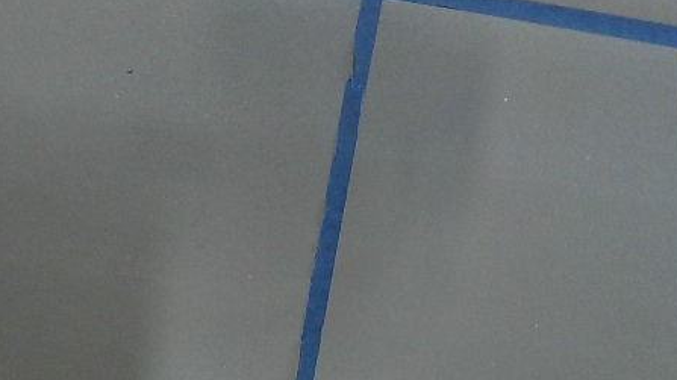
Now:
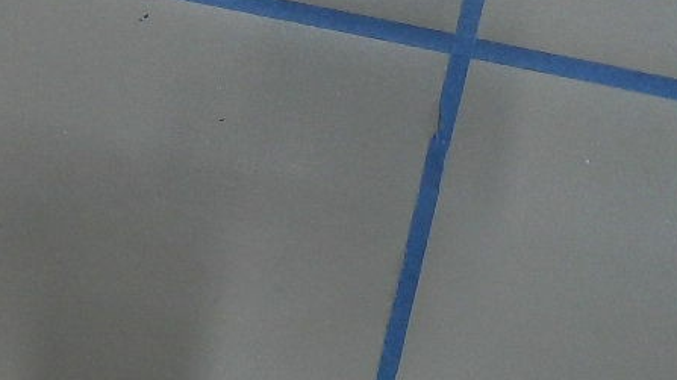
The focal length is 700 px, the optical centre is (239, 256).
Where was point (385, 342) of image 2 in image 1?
[310, 295]
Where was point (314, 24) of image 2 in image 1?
out of view
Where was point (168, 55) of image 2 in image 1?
[70, 5]
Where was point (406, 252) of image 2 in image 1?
[327, 201]
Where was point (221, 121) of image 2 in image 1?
[130, 74]
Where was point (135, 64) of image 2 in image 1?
[35, 16]
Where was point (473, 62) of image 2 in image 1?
[385, 1]
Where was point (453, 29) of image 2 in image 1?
out of view
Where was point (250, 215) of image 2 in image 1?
[165, 171]
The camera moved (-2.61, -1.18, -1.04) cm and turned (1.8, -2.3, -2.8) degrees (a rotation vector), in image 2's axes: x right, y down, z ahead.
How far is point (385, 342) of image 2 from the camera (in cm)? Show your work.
Match in image 1: (310, 295)
Lens distortion: small
Corrected for the turn = (310, 295) rotated by (-1.8, 2.3, 2.8) degrees = (336, 321)
Shift in x = 336 − 385 = -49 px
Pixels from centre = 336 − 239 = 97 px
Depth = (focal length × move right − pixels from centre × move ahead) / shift = (700 × (-2.61) − 97 × (-1.04)) / (-49) = (-1827 − (-100.88)) / (-49) = -1726.12 / (-49) = 35.2 cm
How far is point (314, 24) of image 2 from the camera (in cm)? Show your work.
Match in image 1: out of view, so can't triangulate
Depth ≈ 35.0 cm
